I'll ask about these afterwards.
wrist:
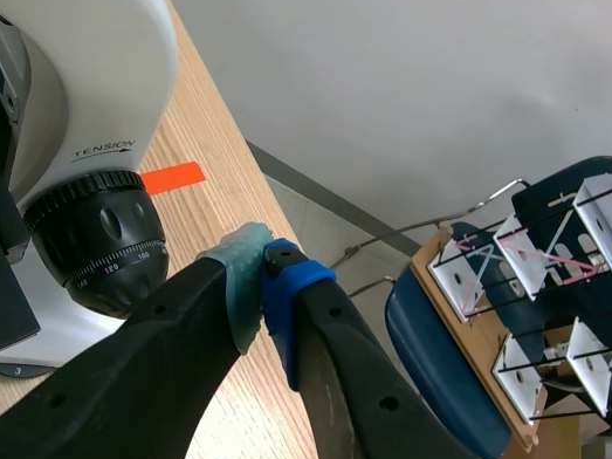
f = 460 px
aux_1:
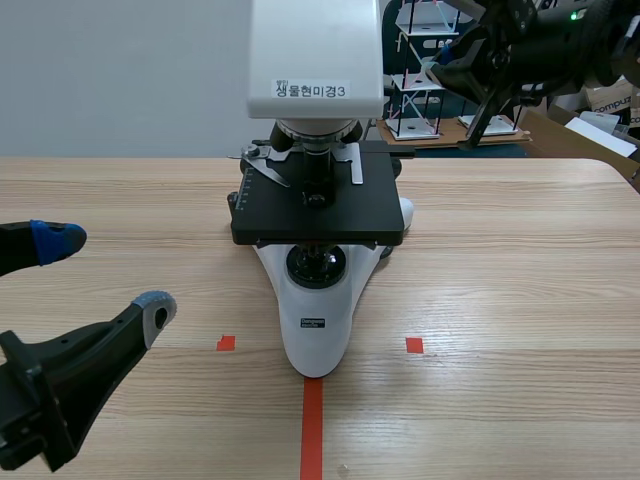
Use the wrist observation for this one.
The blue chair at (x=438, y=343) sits nine hundred seventy-one millimetres from the camera.
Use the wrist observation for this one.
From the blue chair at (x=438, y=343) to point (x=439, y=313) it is sixty-nine millimetres.
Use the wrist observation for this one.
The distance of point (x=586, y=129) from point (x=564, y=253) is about three hundred one millimetres.
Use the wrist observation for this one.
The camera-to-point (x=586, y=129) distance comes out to one thousand seventy-eight millimetres.
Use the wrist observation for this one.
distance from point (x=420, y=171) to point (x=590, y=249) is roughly four hundred ninety millimetres
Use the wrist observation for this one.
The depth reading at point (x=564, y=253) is one thousand forty-four millimetres.
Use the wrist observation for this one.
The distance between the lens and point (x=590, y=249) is nine hundred ninety-seven millimetres.
